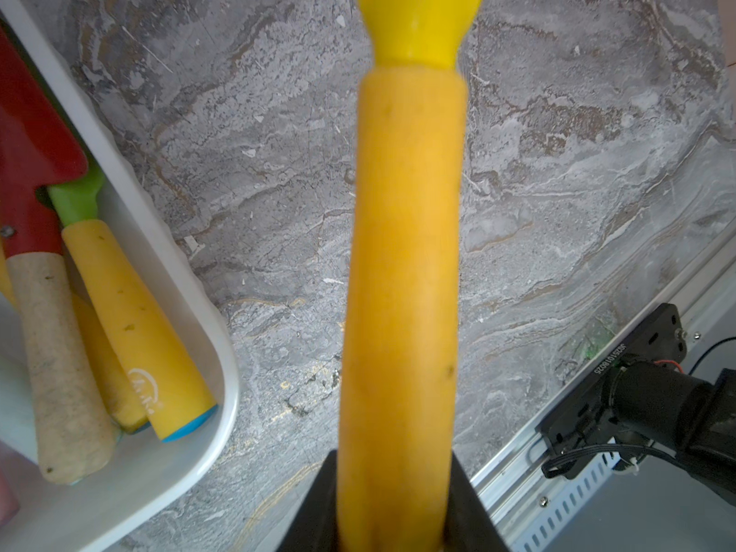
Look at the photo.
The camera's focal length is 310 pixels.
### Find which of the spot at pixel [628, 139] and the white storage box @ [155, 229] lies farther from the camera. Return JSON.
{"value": "spot at pixel [628, 139]"}

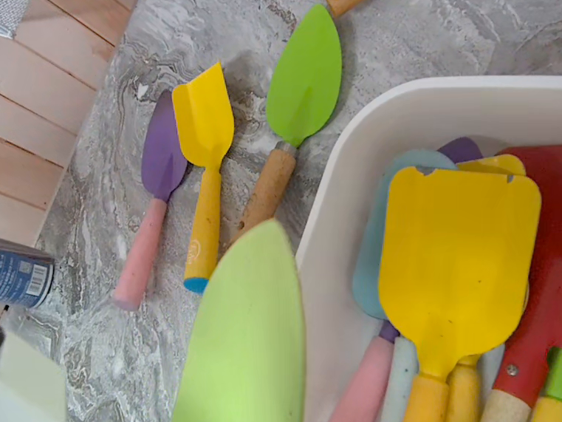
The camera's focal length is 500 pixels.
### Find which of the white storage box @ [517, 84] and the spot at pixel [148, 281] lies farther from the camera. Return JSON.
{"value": "spot at pixel [148, 281]"}

